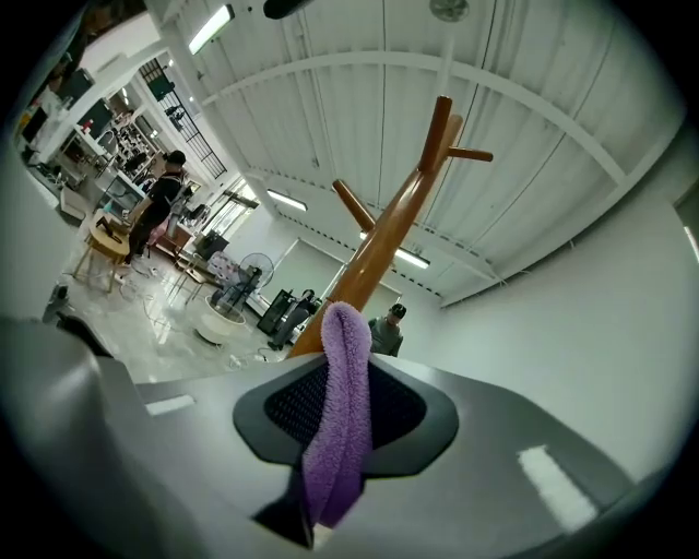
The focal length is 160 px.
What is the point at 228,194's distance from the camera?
602.0 cm

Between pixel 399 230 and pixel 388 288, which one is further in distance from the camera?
pixel 388 288

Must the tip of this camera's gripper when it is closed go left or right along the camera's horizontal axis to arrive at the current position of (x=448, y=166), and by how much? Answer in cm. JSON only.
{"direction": "right", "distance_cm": 92.5}

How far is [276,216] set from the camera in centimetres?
494.9

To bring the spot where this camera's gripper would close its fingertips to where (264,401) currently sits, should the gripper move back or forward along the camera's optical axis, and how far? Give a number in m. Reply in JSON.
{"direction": "back", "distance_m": 0.052}

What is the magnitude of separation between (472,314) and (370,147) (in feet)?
8.794

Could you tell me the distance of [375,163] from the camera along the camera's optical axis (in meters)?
1.696

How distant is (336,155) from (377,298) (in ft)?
9.873

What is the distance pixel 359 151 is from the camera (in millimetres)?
1654

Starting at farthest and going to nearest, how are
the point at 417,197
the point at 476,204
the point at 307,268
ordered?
1. the point at 307,268
2. the point at 476,204
3. the point at 417,197

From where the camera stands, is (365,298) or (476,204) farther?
(476,204)

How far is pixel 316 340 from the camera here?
12.5cm

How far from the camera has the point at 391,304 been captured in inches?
148.24

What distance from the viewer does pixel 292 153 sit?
2.216m

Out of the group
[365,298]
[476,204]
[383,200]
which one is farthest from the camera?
[383,200]

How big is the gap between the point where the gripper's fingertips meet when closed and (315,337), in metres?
0.030

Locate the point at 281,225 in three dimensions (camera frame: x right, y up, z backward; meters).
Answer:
(-2.170, 1.551, -4.849)

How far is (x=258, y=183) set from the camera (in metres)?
3.565

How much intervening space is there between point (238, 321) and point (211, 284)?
2.640m

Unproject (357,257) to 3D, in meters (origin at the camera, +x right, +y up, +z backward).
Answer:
(0.006, 0.015, -0.141)

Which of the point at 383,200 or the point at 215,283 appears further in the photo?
the point at 215,283

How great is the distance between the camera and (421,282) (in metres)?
3.516

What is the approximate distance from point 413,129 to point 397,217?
1.666 meters

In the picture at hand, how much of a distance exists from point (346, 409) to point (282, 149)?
3234 mm

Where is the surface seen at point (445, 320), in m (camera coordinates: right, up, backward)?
(1.909, -0.922, -3.009)

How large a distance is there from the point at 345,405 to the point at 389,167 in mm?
2069

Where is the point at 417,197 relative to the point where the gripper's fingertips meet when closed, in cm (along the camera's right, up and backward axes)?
(8.0, 13.7, -5.6)
